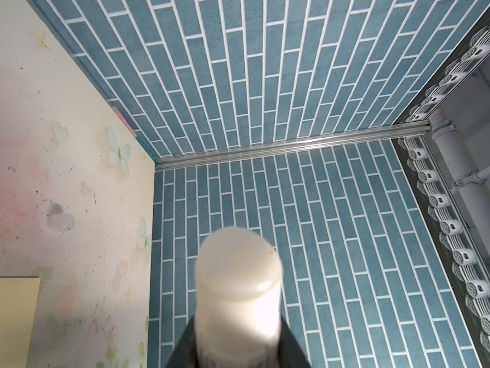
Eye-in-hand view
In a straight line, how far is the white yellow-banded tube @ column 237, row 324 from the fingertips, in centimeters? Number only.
2.7

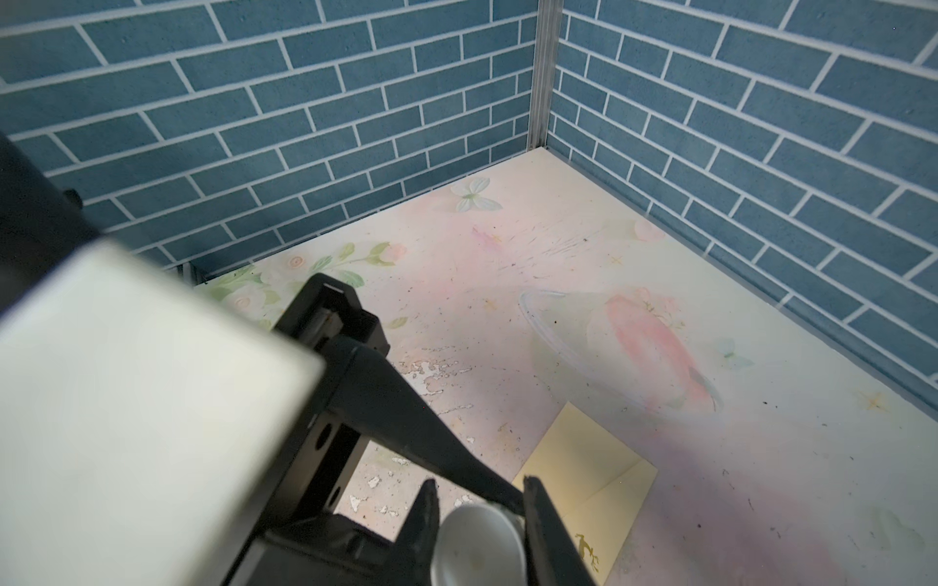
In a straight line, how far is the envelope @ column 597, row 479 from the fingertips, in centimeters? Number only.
30.9

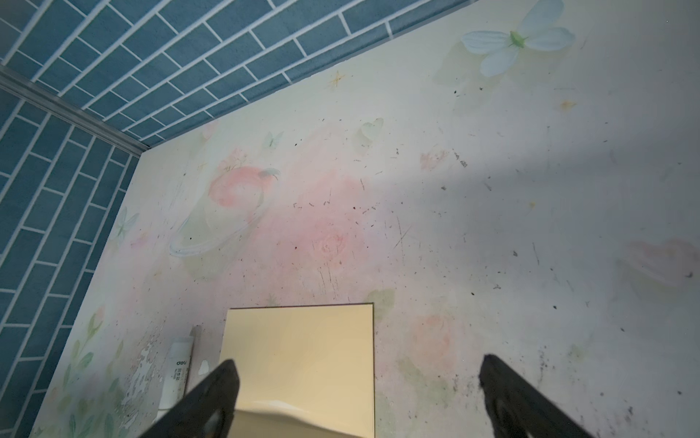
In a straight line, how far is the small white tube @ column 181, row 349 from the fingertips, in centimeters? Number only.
36.8

